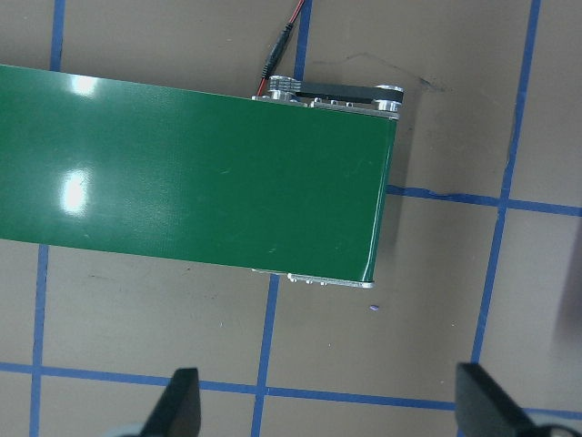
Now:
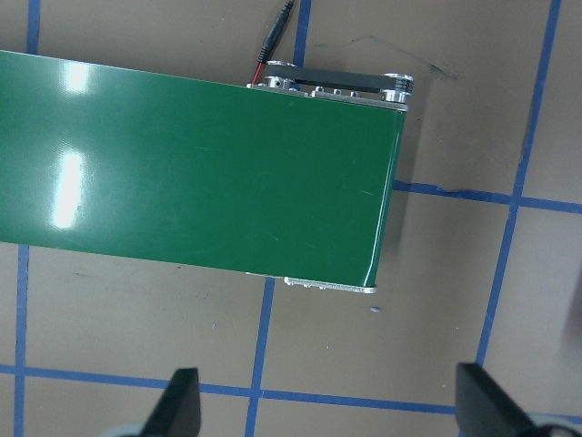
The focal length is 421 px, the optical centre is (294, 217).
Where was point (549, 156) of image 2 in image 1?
[533, 161]
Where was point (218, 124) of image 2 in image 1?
[226, 132]
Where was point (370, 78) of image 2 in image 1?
[364, 90]
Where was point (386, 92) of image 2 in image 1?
[378, 102]
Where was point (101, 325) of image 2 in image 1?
[114, 325]
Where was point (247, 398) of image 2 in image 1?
[253, 395]
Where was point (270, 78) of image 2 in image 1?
[273, 91]
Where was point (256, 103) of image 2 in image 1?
[260, 113]
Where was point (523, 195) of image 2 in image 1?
[510, 197]
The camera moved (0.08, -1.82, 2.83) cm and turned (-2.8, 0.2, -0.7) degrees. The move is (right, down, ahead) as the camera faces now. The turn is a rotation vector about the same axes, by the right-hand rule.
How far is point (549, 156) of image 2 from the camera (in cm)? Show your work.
Same point in image 1: (533, 161)
Lens distortion: small
Corrected for the turn = (533, 161) rotated by (2.8, -0.2, 0.7) degrees = (534, 143)
Disparity in x = 534 − 549 = -15 px
Pixels from centre = 534 − 294 = 240 px
Depth = (focal length × move right − pixels from centre × move ahead) / disparity = (421 × 0.08 − 240 × 2.83) / (-15) = (33.68 − 679.2) / (-15) = -645.52 / (-15) = 43.0 cm
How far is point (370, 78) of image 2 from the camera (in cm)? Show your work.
Same point in image 1: (364, 90)
Lens distortion: small
Corrected for the turn = (364, 90) rotated by (2.8, -0.2, 0.7) degrees = (365, 68)
Disparity in y = 68 − 78 = -10 px
Pixels from centre = 68 − 217 = -149 px
Depth = (focal length × move down − pixels from centre × move ahead) / disparity = (421 × (-1.82) − (-149) × 2.83) / (-10) = (-766.22 − (-421.67)) / (-10) = -344.55 / (-10) = 34.5 cm
